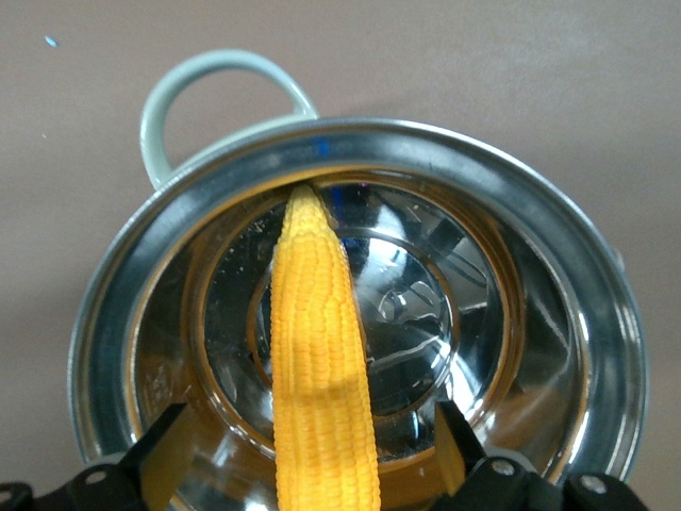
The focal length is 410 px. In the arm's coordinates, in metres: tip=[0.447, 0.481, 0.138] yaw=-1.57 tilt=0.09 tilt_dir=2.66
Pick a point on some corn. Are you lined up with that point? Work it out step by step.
Corn: pixel (319, 361)
Spot straight below the gripper: (316, 405)
Gap right in the picture ≈ 0.001 m
Gap up in the picture ≈ 0.017 m
Picture right, in the arm's axes = (cos(yaw), sin(yaw)) = (cos(-1.57), sin(-1.57)) = (0.001, -1.000)
Picture up, in the arm's axes = (-sin(yaw), cos(yaw)) = (1.000, 0.001)
Move = gap right × picture right + gap up × picture up = 0.001 × (0.001, -1.000) + 0.017 × (1.000, 0.001) = (0.017, -0.001) m
Target = tip + move = (0.447, 0.481) + (0.017, -0.001) = (0.464, 0.480) m
Length of the move = √(0.017² + (-0.001)²) = 0.017 m
Lined up (within 0.02 m)? 0.017 < 0.02, so yes
